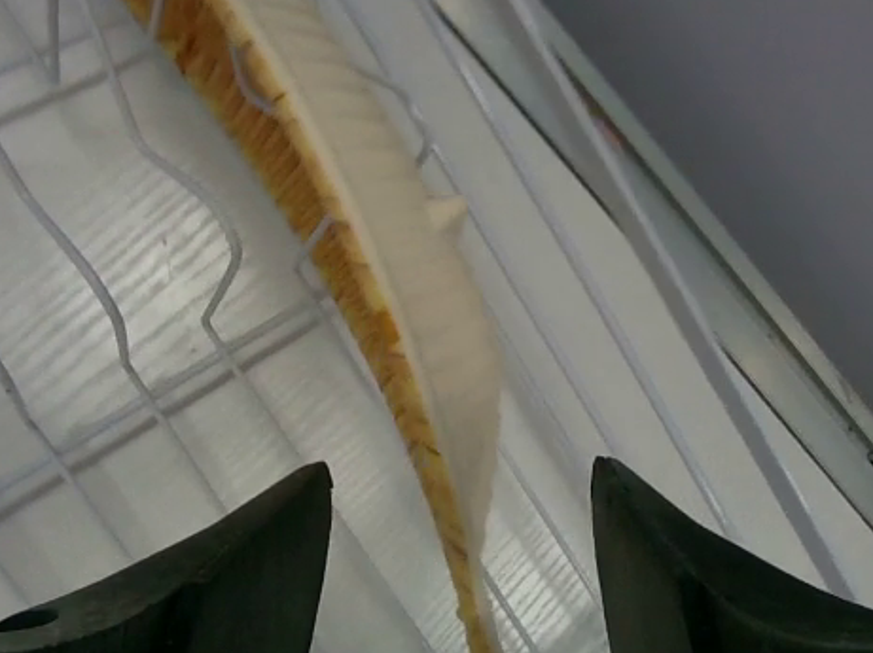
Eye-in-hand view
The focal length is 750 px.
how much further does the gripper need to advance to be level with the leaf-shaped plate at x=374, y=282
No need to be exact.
3 cm
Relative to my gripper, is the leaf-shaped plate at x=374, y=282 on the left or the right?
left
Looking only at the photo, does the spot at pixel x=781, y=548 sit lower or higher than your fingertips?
lower
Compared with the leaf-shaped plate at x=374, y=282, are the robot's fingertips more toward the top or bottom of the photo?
bottom
